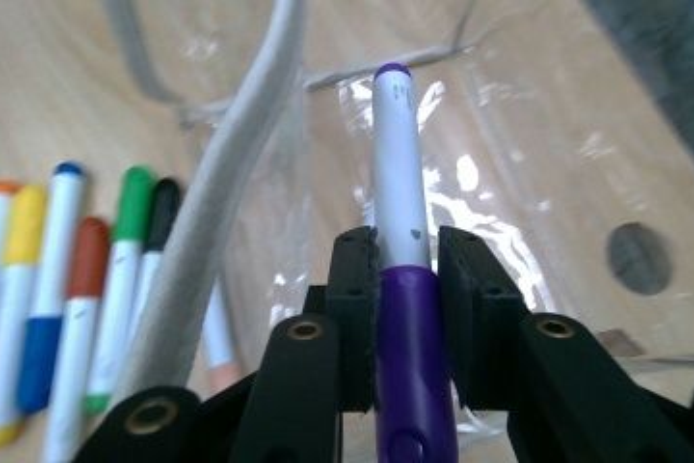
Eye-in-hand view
How long is the blue-capped marker at 43,323, measured along its longest visible side? roughly 13.5 cm
Could you estimate how far the blue-capped marker at 43,323 is from the camera? roughly 21.5 cm
